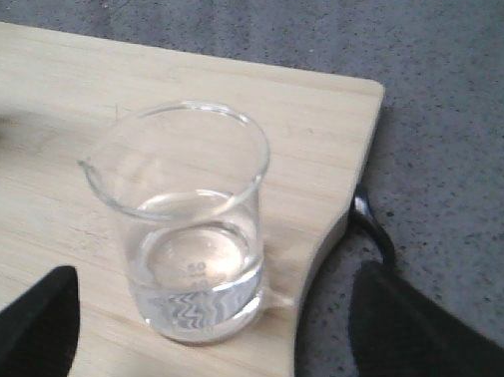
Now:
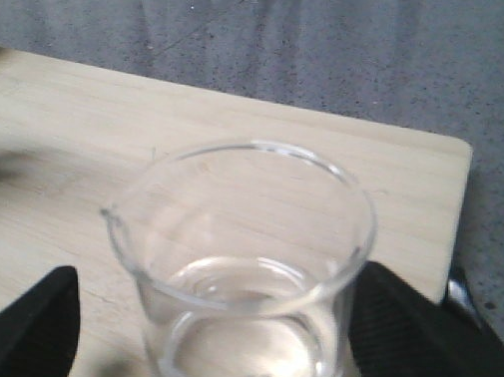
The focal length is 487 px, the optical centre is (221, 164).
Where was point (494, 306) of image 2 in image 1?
[393, 214]
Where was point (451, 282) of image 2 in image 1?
[356, 199]
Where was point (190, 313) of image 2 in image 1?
[152, 233]
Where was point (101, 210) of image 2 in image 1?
[77, 162]
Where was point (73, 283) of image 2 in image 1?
on the gripper
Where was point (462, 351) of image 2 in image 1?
on the gripper
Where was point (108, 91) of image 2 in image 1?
[70, 54]
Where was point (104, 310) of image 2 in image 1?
[87, 240]
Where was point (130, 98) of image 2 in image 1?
[91, 60]
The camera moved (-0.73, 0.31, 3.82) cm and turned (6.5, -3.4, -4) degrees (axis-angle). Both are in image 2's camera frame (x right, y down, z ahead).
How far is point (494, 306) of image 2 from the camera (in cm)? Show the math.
Match in image 1: (393, 214)
Lens distortion: small
With the camera's turn undone = (393, 214) rotated by (-6.5, 3.4, 4) degrees = (424, 286)
Shift in x = 424 - 494 = -70 px
Pixels from centre = 424 - 221 = 203 px
Depth = (focal length * move right - pixels from centre * move ahead) / shift = (487 * (-0.73) - 203 * 3.82) / (-70) = (-355.51 - 775.46) / (-70) = -1130.97 / (-70) = 16.2 cm
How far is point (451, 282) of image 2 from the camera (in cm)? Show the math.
Match in image 1: (356, 199)
Lens distortion: small
With the camera's turn undone = (356, 199) rotated by (-6.5, 3.4, 4) degrees = (385, 267)
Shift in x = 385 - 451 = -66 px
Pixels from centre = 385 - 221 = 164 px
Depth = (focal length * move right - pixels from centre * move ahead) / shift = (487 * (-0.73) - 164 * 3.82) / (-66) = (-355.51 - 626.48) / (-66) = -981.99 / (-66) = 14.9 cm
